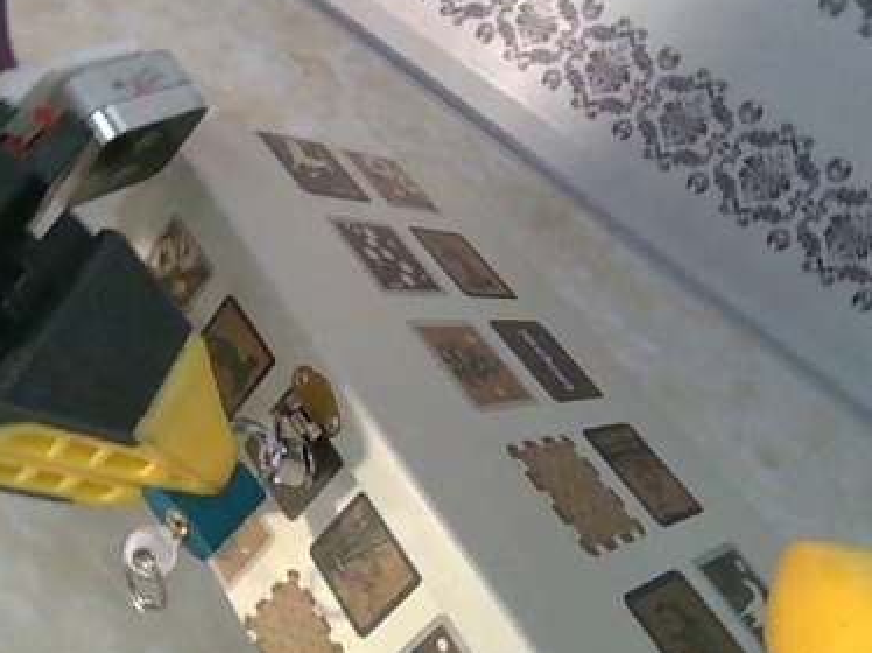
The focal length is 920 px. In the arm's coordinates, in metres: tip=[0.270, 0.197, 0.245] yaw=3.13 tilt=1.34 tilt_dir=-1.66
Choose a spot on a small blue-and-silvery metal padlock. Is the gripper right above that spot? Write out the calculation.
Small blue-and-silvery metal padlock: pixel (222, 509)
Where the gripper would land: below the image
Gap right in the image ~ 0.012 m
Gap up in the image ~ 0.090 m
Image right, in the arm's axes = (cos(yaw), sin(yaw)) = (cos(3.13), sin(3.13)) = (-1.000, 0.012)
Image up, in the arm's axes = (-sin(yaw), cos(yaw)) = (-0.012, -1.000)
Move = gap right * image right + gap up * image up = 0.012 * (-1.000, 0.012) + 0.090 * (-0.012, -1.000) = (-0.013, -0.090) m
Goal = tip + move = (0.270, 0.197) + (-0.013, -0.090) = (0.257, 0.107) m
Length of the move = sqrt((-0.013)**2 + (-0.090)**2) = 0.091 m
Lined up (within 0.02 m)? 0.091 >= 0.02, so no
